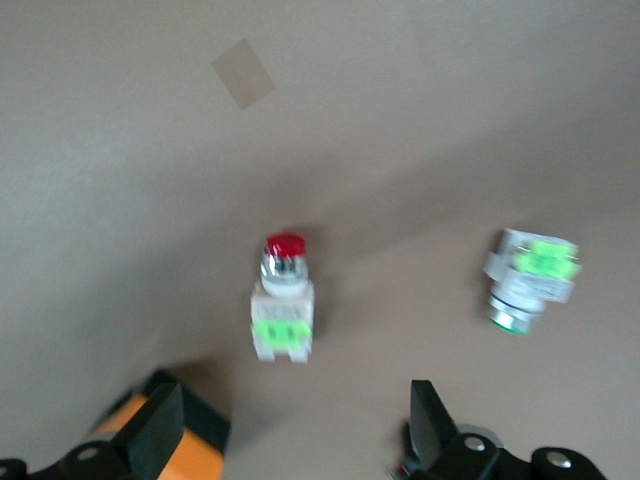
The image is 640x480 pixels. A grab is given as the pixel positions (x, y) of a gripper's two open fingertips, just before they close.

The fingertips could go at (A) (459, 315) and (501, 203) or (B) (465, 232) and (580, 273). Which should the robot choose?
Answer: B

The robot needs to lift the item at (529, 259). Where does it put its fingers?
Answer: [[454, 294], [588, 253]]

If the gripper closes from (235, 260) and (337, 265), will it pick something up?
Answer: Yes

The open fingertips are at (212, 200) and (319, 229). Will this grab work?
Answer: No

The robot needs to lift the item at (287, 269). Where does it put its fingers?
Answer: [[239, 292], [330, 296]]

